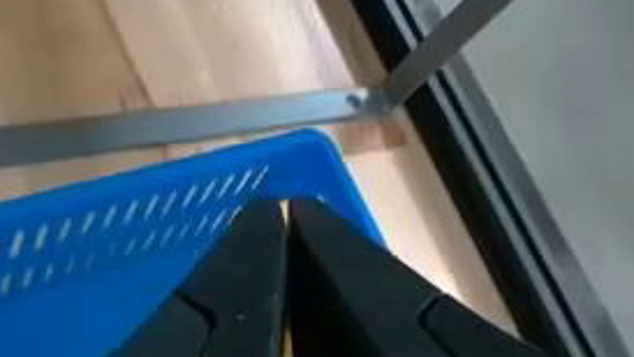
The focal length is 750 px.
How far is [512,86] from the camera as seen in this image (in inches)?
76.80

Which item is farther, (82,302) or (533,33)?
(533,33)

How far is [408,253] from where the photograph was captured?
327 millimetres

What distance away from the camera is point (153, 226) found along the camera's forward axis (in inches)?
9.48

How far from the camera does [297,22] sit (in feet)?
1.172

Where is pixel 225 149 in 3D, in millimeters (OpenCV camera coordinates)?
(-29, -9, 231)

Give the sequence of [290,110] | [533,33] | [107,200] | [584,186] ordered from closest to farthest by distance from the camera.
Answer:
[107,200]
[290,110]
[584,186]
[533,33]

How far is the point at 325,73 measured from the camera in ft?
1.151

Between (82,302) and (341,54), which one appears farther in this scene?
(341,54)

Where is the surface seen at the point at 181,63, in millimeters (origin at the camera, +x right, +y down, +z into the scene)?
(-57, -48, 310)

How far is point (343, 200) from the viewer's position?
0.249 m

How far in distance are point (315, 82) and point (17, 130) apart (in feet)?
0.456

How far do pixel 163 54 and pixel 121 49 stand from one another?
18 mm

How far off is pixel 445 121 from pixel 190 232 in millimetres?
141

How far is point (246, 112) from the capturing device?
315mm

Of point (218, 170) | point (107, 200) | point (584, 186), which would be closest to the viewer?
point (107, 200)

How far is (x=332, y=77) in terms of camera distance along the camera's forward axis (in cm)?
35.1

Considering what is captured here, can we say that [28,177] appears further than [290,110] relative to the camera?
No

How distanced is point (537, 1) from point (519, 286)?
2.025 m

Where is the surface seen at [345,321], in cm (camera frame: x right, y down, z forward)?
(0.2, 1.3, 7.4)

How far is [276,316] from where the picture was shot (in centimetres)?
7.1

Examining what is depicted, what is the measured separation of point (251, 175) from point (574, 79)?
78.82 inches
